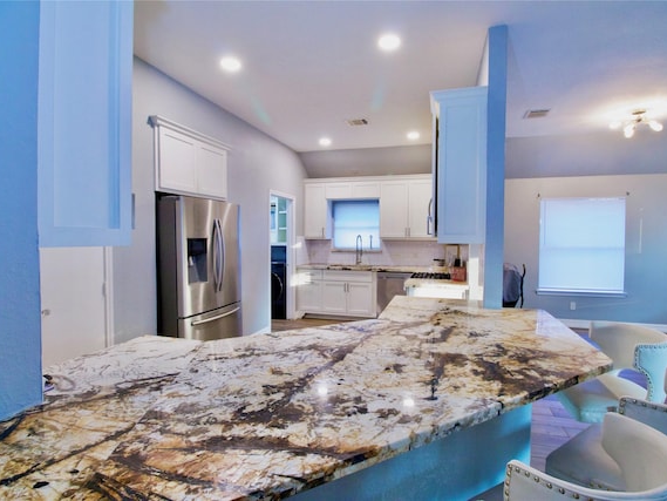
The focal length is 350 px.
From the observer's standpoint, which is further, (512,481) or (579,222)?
(579,222)

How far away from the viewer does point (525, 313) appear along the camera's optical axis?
2.09m

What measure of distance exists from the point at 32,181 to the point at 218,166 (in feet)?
9.88

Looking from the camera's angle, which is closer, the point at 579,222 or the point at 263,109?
the point at 263,109

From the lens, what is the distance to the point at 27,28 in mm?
842

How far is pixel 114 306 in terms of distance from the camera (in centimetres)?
265

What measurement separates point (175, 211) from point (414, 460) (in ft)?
8.68

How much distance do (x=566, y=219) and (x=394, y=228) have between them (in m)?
2.62

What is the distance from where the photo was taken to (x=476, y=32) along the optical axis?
92.3 inches

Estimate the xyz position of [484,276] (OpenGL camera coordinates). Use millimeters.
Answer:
(989, -168, -2281)

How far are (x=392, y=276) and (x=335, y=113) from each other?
2.54 metres

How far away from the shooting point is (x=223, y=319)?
140 inches

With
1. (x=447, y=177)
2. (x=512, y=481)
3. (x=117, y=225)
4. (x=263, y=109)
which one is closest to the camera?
(x=512, y=481)

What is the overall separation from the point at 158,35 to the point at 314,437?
2786 millimetres

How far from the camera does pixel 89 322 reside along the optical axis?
2.49 metres

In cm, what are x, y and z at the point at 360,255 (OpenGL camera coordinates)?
(47, -8, -609)

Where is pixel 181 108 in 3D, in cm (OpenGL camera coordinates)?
(-138, 129, -326)

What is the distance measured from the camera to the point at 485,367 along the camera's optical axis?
118cm

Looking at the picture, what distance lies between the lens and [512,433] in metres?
1.43

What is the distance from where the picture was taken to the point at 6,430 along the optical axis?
2.68 ft

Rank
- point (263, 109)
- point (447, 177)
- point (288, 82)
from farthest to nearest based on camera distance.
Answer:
point (263, 109), point (288, 82), point (447, 177)

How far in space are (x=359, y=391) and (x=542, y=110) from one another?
4088mm
